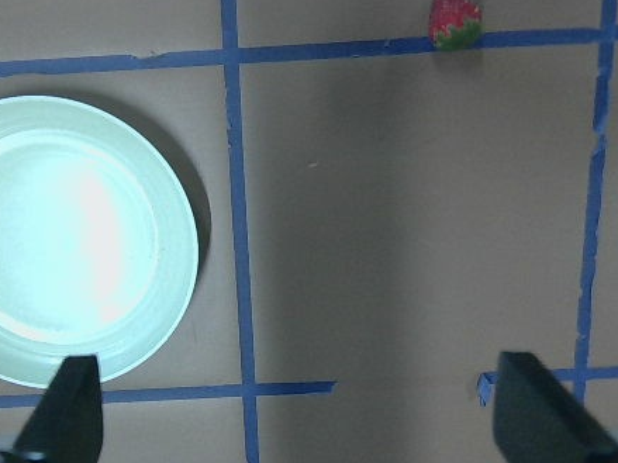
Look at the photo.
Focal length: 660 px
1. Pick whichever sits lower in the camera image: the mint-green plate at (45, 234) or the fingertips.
the fingertips
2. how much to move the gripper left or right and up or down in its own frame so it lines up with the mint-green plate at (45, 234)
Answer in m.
0.156 m left / 0.034 m down
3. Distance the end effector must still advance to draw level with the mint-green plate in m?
0.283 m
